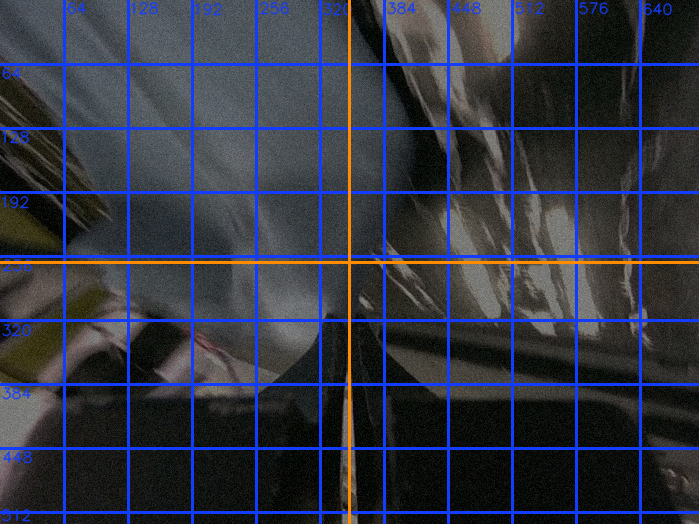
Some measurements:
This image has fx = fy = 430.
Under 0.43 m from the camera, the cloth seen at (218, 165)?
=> Yep.
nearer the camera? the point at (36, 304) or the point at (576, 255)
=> The point at (576, 255).
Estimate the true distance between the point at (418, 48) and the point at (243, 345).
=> ~0.432 m.
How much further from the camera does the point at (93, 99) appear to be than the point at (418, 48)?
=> ~0.106 m.
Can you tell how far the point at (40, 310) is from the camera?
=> ~0.263 m.
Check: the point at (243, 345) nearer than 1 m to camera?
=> Yep.
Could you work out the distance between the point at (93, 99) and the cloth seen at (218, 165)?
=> ~0.086 m.
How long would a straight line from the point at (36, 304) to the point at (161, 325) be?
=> ~0.286 m.
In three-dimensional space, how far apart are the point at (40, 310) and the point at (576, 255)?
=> ~0.297 m.
